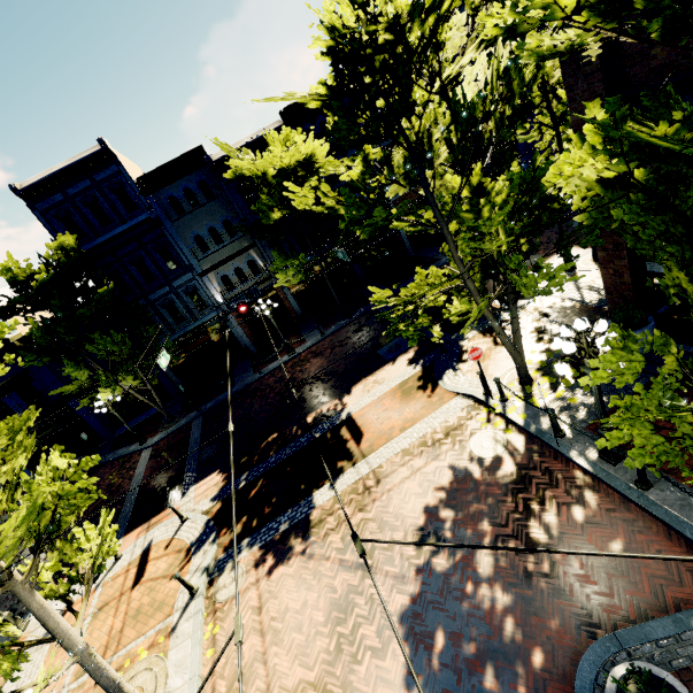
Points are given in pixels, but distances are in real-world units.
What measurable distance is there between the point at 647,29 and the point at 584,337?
4.70 m

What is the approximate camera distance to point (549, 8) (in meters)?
3.00

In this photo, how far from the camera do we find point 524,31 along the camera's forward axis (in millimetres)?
3239

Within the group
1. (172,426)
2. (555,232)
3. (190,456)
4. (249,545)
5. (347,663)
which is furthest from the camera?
(172,426)

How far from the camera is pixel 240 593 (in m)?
9.93

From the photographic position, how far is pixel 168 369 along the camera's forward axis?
24.1 meters

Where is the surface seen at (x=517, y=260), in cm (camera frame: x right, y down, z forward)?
(353, -178, 757)

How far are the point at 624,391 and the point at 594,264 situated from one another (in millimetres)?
7520

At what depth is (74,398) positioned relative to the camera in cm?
2253

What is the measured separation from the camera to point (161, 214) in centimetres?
2135

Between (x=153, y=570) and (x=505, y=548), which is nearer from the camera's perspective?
(x=505, y=548)

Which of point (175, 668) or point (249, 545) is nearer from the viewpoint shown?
point (175, 668)

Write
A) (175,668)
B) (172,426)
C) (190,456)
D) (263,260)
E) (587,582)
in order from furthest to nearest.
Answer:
1. (263,260)
2. (172,426)
3. (190,456)
4. (175,668)
5. (587,582)

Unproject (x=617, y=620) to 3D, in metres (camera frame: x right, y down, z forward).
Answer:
(4.46, 4.49, 6.15)

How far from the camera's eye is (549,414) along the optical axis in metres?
8.98

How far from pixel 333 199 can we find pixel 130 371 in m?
18.3

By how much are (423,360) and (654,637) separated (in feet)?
33.7

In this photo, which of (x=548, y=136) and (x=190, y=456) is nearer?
(x=548, y=136)

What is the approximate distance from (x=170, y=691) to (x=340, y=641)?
426 cm

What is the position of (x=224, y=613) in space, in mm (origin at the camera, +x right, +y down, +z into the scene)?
(-3165, 6919, 9666)

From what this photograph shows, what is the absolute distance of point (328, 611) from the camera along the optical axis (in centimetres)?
845

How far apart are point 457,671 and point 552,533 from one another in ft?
10.3

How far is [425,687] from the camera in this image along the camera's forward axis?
6.57 metres
